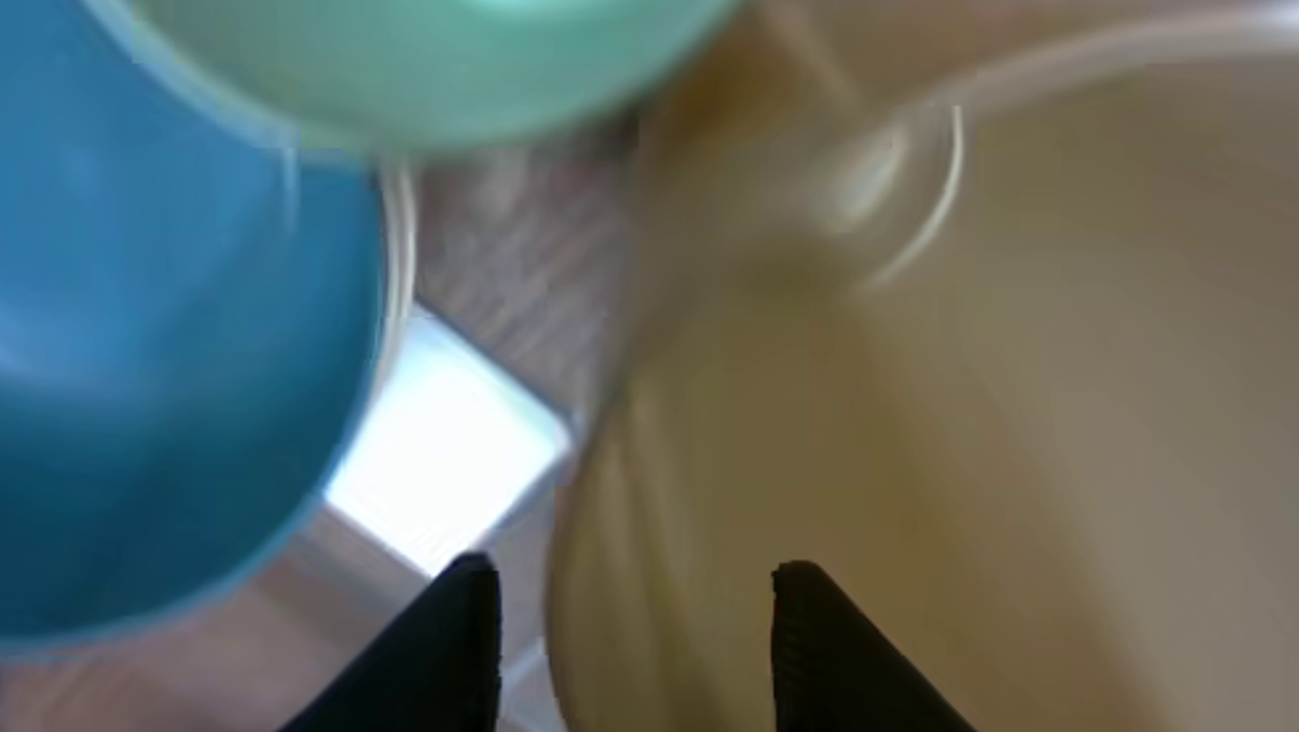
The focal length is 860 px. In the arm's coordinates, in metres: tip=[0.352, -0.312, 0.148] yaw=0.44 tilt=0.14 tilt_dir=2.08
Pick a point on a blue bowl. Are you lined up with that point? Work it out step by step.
Blue bowl: at (91, 284)
Going straight down, the gripper lands at: (647, 240)
Offset right in the image: about -0.137 m
Offset up in the image: about -0.005 m
Image right, in the arm's axes = (cos(yaw), sin(yaw)) = (cos(0.44), sin(0.44)) = (0.905, 0.426)
Image up, in the arm's axes = (-sin(yaw), cos(yaw)) = (-0.426, 0.905)
Move = offset right * image right + offset up * image up = -0.137 * (0.905, 0.426) + (-0.005) * (-0.426, 0.905) = (-0.122, -0.063) m
New position = tip + move = (0.352, -0.312) + (-0.122, -0.063) = (0.230, -0.375) m
Distance to move = sqrt((-0.122)^2 + (-0.063)^2) = 0.137 m
Lined up (within 0.02 m)? 0.137 >= 0.02, so no
